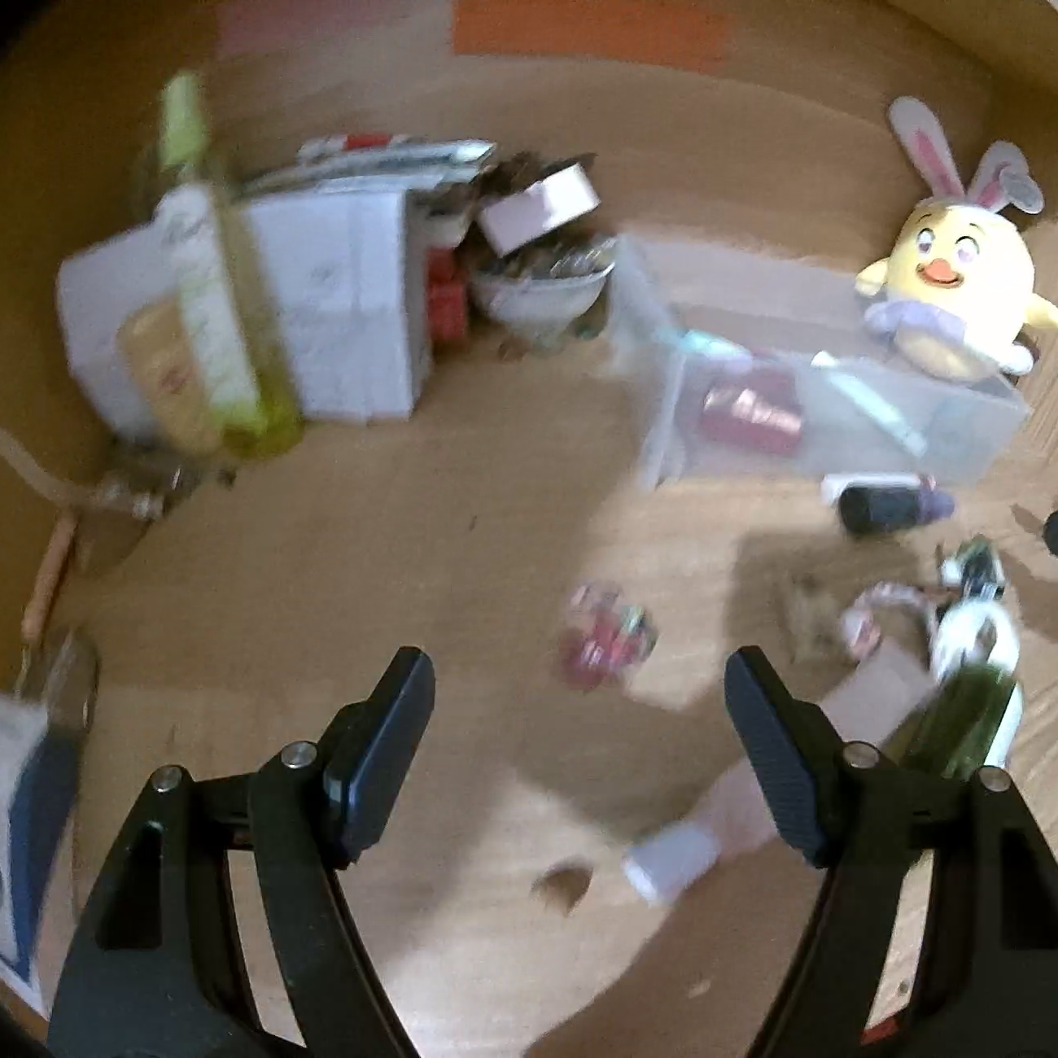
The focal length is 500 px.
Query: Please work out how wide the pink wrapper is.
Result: Approx. 3.5 cm
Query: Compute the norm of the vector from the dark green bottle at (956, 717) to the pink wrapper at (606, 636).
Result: Approx. 13.9 cm
